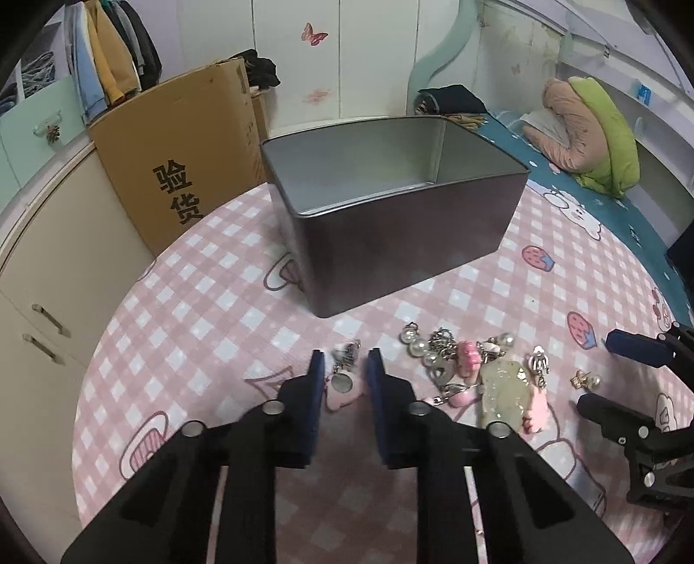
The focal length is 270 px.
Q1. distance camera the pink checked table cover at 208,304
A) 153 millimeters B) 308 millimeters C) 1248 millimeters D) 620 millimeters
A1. A

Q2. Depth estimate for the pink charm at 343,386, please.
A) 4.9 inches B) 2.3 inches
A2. A

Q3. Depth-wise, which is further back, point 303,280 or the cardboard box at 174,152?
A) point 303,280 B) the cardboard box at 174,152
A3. B

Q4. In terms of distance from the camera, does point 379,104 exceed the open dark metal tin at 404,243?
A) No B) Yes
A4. B

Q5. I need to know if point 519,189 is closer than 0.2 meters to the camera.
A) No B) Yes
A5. B

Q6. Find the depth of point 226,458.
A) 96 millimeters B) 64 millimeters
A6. B

